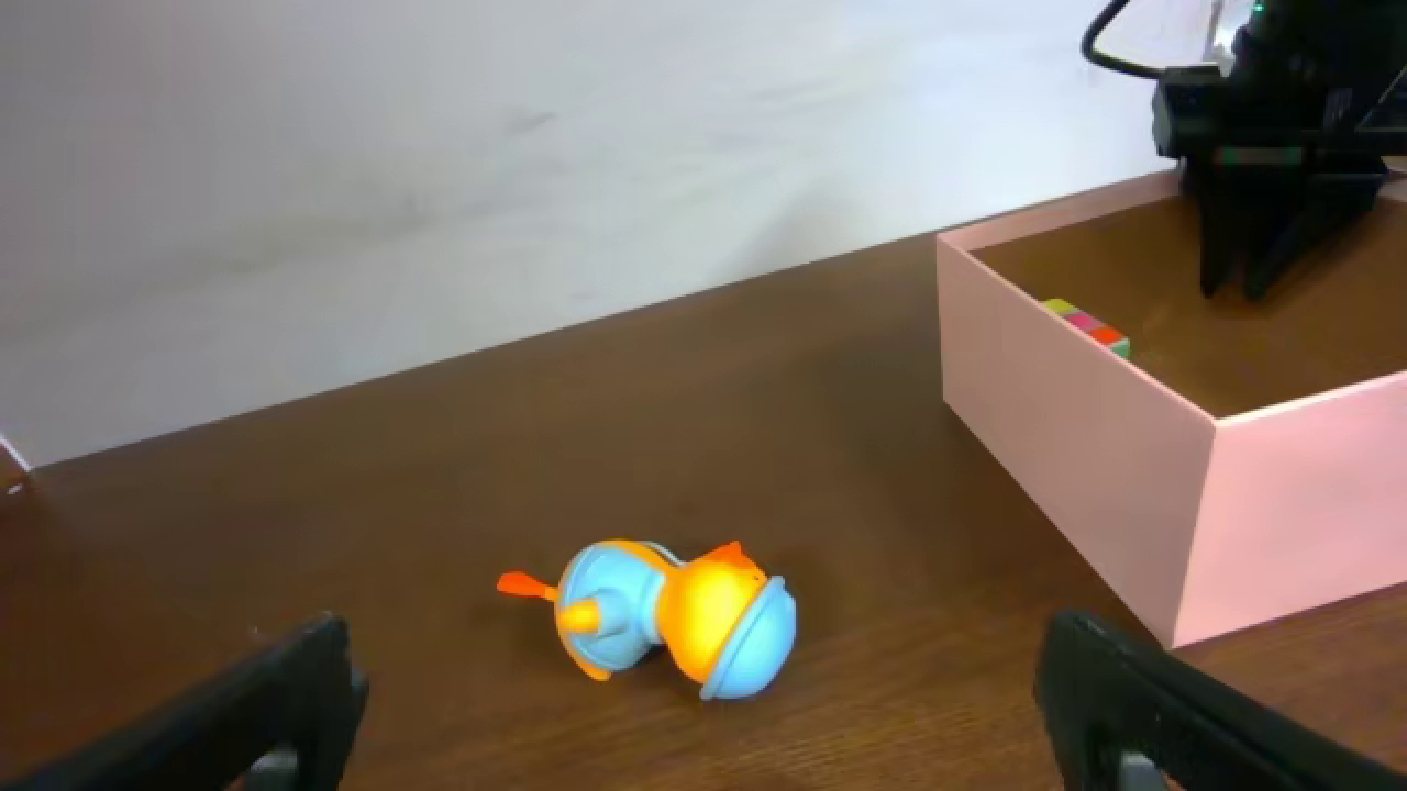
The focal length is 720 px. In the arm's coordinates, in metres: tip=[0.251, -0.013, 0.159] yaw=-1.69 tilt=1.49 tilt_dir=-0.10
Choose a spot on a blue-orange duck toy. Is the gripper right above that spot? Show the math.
Blue-orange duck toy: at (638, 600)
Spot straight below the gripper: below the picture
Error right in the picture ≈ -0.053 m
Error up in the picture ≈ 0.132 m
Picture right, in the arm's axes = (cos(yaw), sin(yaw)) = (cos(-1.69), sin(-1.69)) = (-0.119, -0.993)
Picture up, in the arm's axes = (-sin(yaw), cos(yaw)) = (0.993, -0.119)
Move = error right × picture right + error up × picture up = -0.053 × (-0.119, -0.993) + 0.132 × (0.993, -0.119) = (0.137, 0.037) m
Target = tip + move = (0.251, -0.013) + (0.137, 0.037) = (0.388, 0.024) m
Distance to move = √(0.137² + 0.037²) = 0.142 m
Lined up (within 0.02 m)? 0.142 ≥ 0.02, so no
